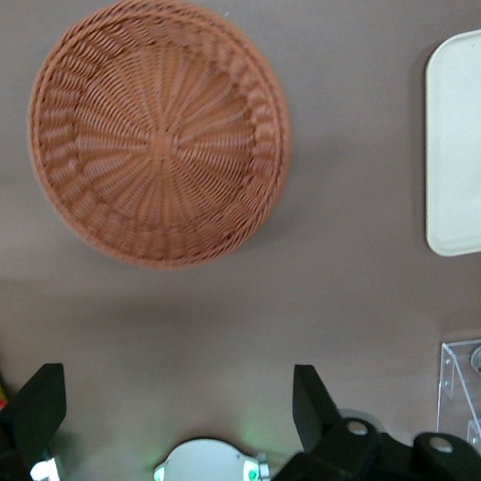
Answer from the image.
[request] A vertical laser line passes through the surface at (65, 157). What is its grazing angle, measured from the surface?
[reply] 36 degrees
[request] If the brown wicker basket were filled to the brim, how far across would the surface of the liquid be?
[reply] 10.8 inches
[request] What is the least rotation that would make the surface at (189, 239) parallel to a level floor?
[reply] 52 degrees
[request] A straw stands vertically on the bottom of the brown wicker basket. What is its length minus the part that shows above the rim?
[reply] 1.9 inches
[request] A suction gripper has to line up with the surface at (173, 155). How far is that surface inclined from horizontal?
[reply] 1 degree
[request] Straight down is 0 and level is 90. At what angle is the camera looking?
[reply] 22 degrees
